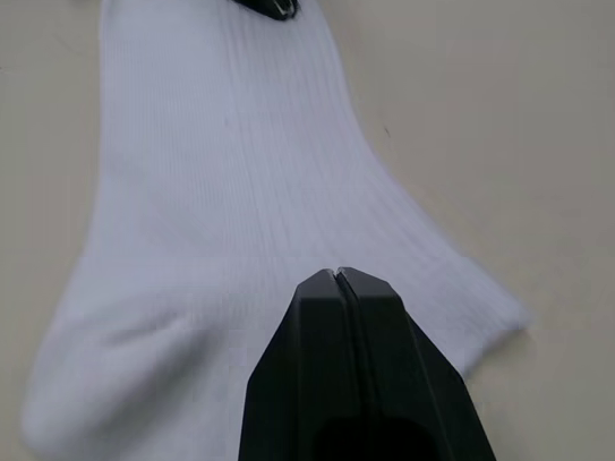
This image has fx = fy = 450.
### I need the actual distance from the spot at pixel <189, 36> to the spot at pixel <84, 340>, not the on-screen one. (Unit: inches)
4.3 inches

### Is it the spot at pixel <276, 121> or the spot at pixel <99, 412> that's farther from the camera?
the spot at pixel <276, 121>

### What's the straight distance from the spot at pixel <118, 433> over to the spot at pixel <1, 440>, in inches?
0.9 inches

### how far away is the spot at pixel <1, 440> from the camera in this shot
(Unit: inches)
3.2 inches

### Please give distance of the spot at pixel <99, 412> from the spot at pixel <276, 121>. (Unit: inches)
3.6 inches

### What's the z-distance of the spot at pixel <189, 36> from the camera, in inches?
6.0 inches

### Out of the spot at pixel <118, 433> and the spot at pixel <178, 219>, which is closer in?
the spot at pixel <118, 433>

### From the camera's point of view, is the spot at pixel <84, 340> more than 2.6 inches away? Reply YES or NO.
YES

